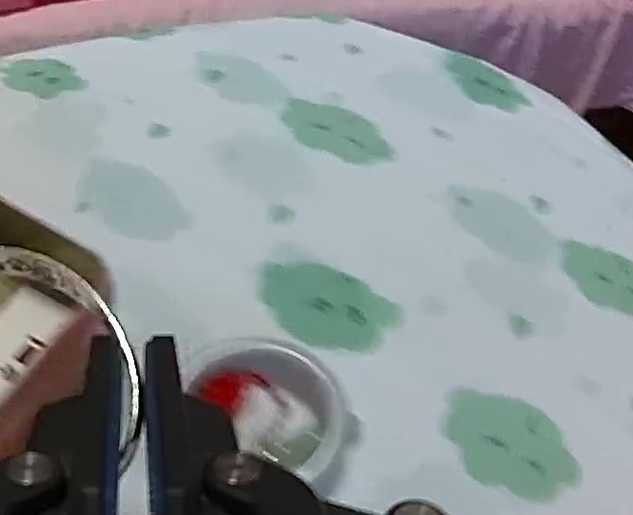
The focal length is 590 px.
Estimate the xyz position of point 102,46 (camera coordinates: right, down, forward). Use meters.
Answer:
(-0.143, -0.146, 0.367)

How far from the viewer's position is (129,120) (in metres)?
0.325

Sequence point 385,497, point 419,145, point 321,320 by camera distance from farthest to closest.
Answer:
point 419,145 → point 321,320 → point 385,497

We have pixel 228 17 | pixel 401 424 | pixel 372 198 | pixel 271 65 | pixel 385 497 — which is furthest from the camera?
pixel 228 17

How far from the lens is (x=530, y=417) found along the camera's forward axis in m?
0.247

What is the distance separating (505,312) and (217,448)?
0.727ft

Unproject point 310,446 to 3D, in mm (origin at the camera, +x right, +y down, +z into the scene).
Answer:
(1, 72, 218)

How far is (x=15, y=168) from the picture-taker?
28.5 centimetres

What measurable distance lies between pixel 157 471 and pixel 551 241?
28.3 cm

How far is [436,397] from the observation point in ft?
0.812

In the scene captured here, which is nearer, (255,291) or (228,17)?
(255,291)

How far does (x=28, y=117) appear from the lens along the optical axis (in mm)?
308

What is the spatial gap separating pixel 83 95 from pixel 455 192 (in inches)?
9.04

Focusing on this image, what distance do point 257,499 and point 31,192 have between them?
0.255 metres

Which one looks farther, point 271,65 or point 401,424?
point 271,65

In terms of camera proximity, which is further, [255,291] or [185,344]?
[255,291]

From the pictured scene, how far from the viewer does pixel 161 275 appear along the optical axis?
26.4cm

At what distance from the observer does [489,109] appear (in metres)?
0.376

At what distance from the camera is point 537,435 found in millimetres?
242

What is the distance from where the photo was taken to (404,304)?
27.6 centimetres

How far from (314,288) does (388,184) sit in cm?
8.4

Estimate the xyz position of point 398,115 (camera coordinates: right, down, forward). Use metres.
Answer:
(0.054, -0.086, 0.361)

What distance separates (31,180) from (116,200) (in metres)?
0.049
